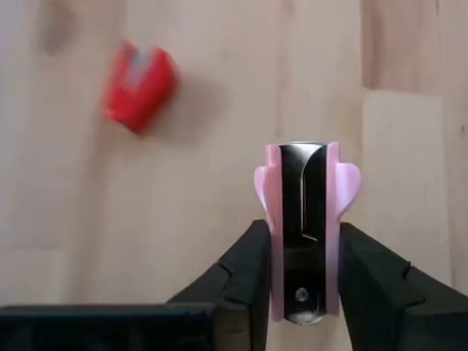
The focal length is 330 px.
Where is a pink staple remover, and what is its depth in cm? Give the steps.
Position in the image: (307, 185)
Edges: (307, 142), (307, 323)
Apparent span = 323 - 142 = 181 px
Physical span ≈ 5.3 cm
Depth = focal length * physical span / apparent span = 330 * 5.3 / 181 = 9.7 cm
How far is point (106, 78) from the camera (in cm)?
16.0
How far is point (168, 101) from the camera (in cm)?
16.1
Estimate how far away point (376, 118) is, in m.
0.170
